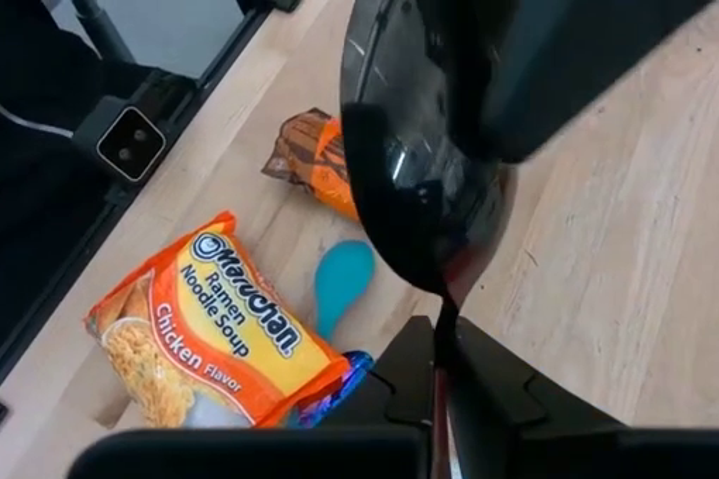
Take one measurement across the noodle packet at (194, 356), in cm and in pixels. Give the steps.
Actual size ≈ 10.0 cm
Edge pixels: (133, 397), (279, 300)
Size in pixels = √((279 - 133)² + (397 - 300)²) = 175 px
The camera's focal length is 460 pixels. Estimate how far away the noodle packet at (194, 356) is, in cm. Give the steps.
Distance from the camera = focal length × actual size / size in pixels = 460 × 10.0 / 175 = 26.3 cm
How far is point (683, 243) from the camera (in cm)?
28.9
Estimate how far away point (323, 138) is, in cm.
31.5
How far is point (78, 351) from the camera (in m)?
0.307
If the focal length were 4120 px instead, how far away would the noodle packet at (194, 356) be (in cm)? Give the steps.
Distance from the camera = focal length × actual size / size in pixels = 4120 × 10.0 / 175 = 235.4 cm
